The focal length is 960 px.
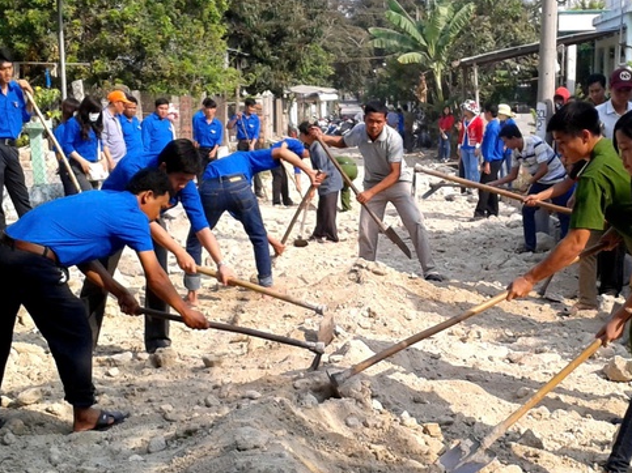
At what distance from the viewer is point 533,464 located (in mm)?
4713

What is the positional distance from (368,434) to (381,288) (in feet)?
10.7

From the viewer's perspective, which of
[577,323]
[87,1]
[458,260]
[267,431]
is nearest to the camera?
[267,431]

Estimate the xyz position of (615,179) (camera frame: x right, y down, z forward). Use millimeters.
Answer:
(1479, -280, 4667)

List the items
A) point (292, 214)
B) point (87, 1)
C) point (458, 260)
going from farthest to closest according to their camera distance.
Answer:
1. point (87, 1)
2. point (292, 214)
3. point (458, 260)

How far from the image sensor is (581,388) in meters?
5.92

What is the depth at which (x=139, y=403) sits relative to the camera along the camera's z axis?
5.61 m

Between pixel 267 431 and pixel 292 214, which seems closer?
pixel 267 431

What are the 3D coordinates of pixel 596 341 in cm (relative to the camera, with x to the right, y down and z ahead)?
(127, 48, 430)

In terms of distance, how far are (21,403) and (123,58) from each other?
17.1 m

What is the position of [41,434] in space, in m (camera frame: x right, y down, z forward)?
(-1.43, 1.03, 5.11)

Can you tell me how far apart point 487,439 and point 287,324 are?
328 centimetres

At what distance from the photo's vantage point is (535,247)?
1068 centimetres

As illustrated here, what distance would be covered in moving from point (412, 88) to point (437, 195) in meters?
18.3

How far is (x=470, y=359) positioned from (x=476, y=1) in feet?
97.4

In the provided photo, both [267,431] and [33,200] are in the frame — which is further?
[33,200]

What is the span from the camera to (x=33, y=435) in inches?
199

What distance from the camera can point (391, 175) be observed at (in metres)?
8.73

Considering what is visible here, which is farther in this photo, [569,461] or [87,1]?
[87,1]

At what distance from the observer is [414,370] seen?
6.21m

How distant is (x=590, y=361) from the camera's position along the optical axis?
258 inches

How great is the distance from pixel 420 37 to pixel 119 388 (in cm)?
2588

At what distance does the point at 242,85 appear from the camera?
31260 millimetres
